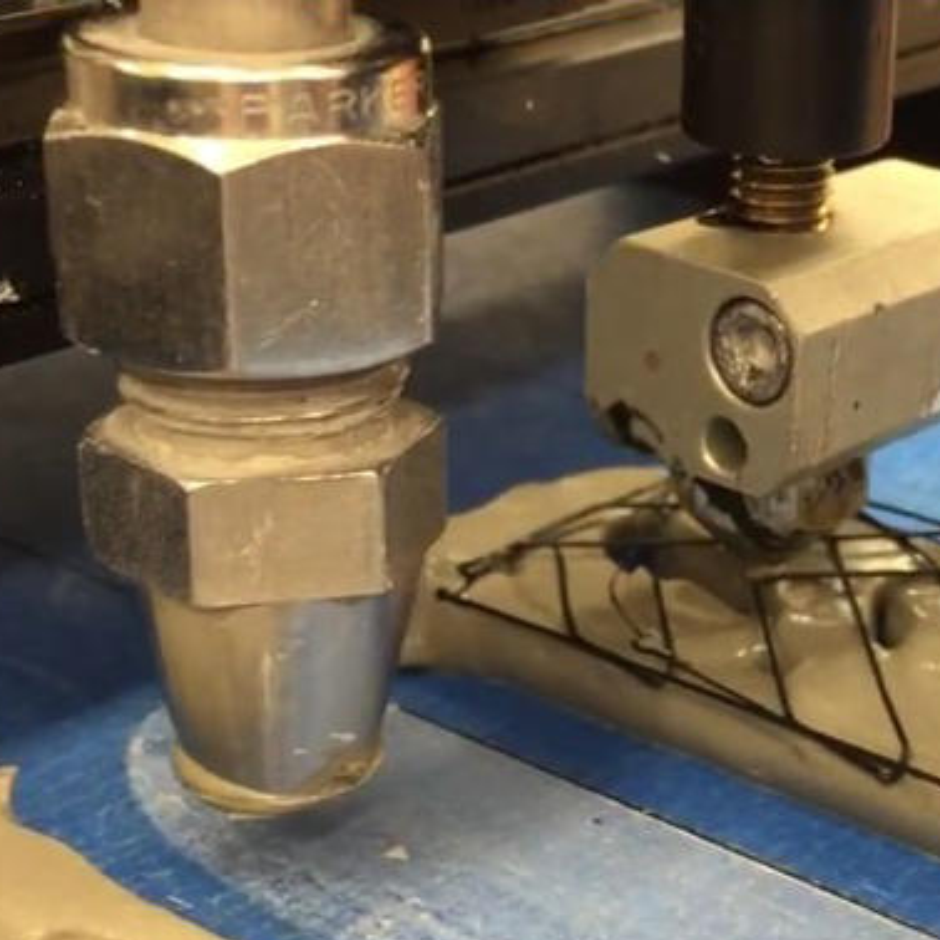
* **which farther the spot at x=707, y=869 vs the spot at x=230, y=182:** spot at x=707, y=869
* **camera-to-hex nut at x=264, y=511 distance (cm):** 18.2
* **depth to the conical nozzle tip at x=277, y=697 (cm):** 19.2
* **the spot at x=309, y=374 distance to camera (cm):** 18.0
* **the spot at x=287, y=687 observed depth (cm):** 19.2
